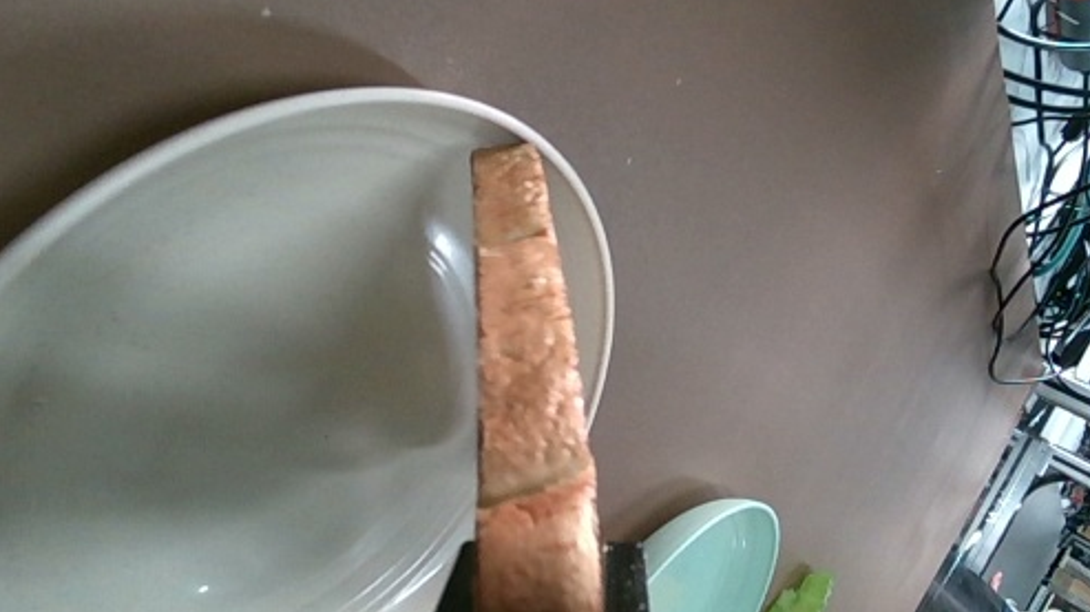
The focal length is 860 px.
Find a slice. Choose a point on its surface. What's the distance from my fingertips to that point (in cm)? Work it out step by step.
Where the fingertips would meet: pixel (551, 591), depth ≈ 16.4 cm
Slice: pixel (533, 370), depth ≈ 16.3 cm
Forward = object depth - fingertip depth = 16.3 - 16.4 = -0.1 cm
Right of the fingertips ≈ -0.3 cm
Down from the fingertips ≈ -4.3 cm
Total distance = √(forward² + right² + down²) = √((-0.1)² + (-0.3)² + (-4.3)²) = 4.3 cm
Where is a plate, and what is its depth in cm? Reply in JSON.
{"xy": [180, 436], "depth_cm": 20.0}
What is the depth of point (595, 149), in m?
0.28
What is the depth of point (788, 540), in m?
0.62
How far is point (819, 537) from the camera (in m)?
0.68
